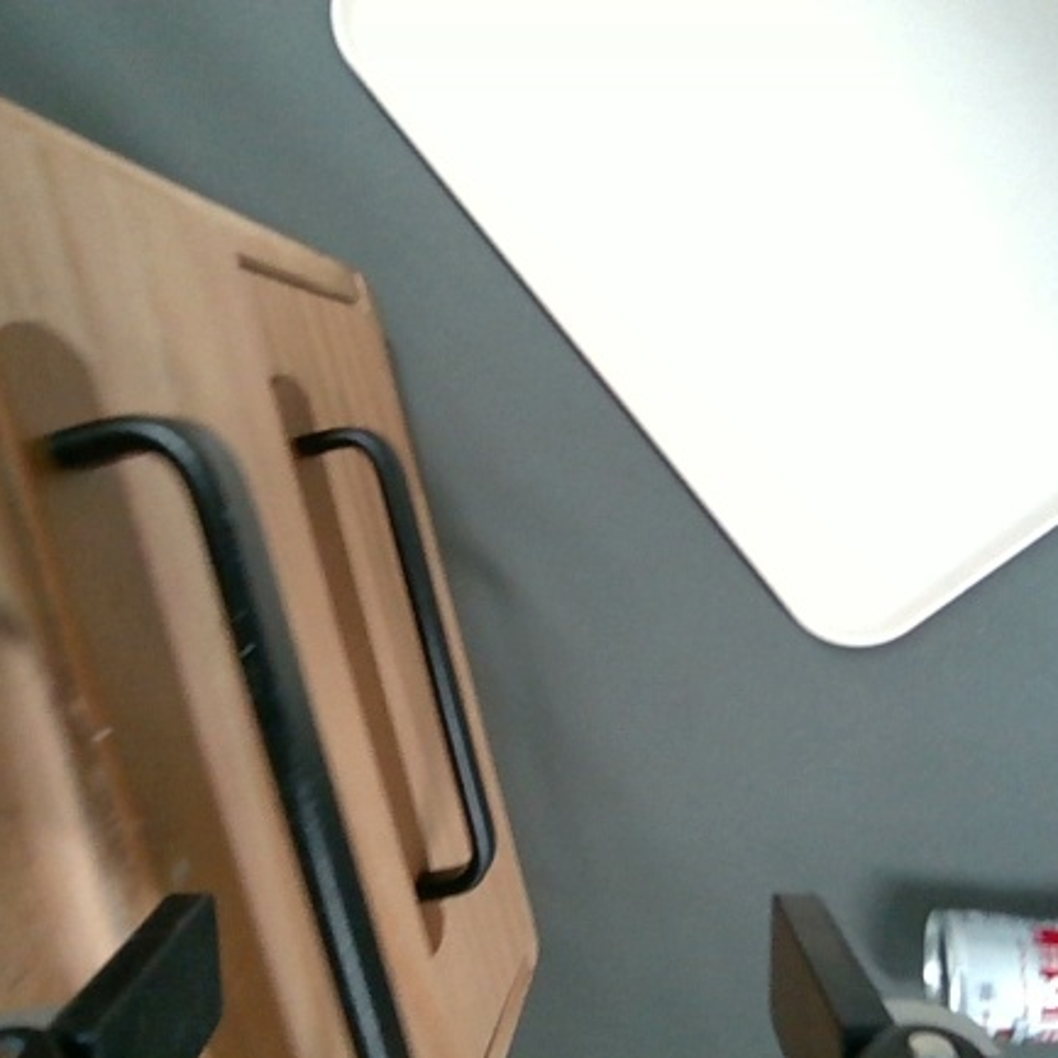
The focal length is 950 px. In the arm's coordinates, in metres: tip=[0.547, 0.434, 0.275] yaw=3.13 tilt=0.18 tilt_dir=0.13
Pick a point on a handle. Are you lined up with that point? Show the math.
Handle: pixel (204, 463)
Spot straight below the gripper: (636, 604)
Gap right in the image ~ -0.055 m
Gap up in the image ~ 0.073 m
Image right, in the arm's axes = (cos(yaw), sin(yaw)) = (cos(3.13), sin(3.13)) = (-1.000, 0.012)
Image up, in the arm's axes = (-sin(yaw), cos(yaw)) = (-0.012, -1.000)
Move = gap right * image right + gap up * image up = -0.055 * (-1.000, 0.012) + 0.073 * (-0.012, -1.000) = (0.054, -0.074) m
Goal = tip + move = (0.547, 0.434) + (0.054, -0.074) = (0.601, 0.360) m
Distance to move = sqrt(0.054**2 + (-0.074)**2) = 0.092 m
Lined up (within 0.02 m)? 0.092 >= 0.02, so no
